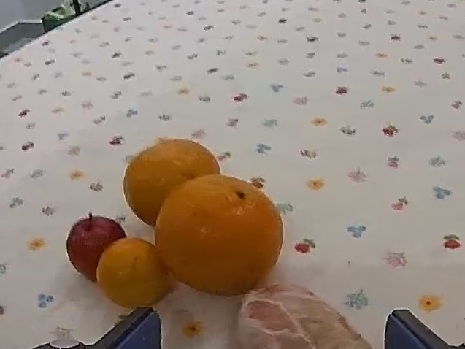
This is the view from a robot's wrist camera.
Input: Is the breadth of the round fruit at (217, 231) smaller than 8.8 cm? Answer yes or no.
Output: Yes
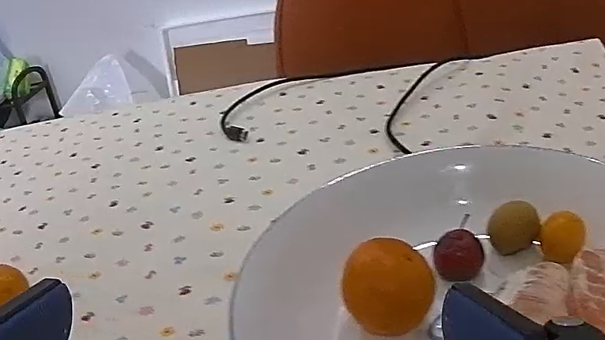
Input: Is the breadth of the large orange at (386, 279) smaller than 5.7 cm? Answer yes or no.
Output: Yes
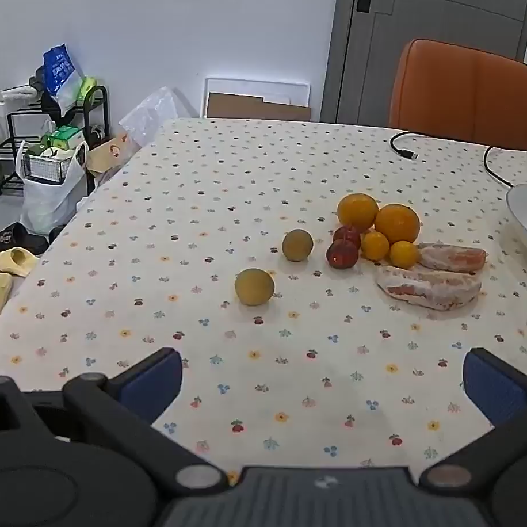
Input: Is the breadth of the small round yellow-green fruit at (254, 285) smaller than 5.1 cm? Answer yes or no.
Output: Yes
